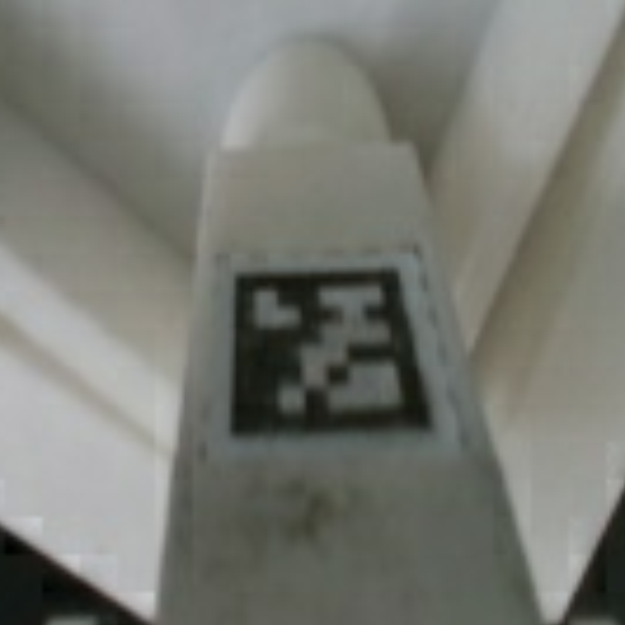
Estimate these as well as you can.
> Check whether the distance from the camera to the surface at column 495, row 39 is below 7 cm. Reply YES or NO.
NO
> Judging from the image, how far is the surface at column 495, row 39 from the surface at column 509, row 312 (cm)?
3
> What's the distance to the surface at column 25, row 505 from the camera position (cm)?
13
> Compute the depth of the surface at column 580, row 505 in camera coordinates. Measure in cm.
12
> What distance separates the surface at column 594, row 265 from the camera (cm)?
11
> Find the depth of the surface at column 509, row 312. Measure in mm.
120
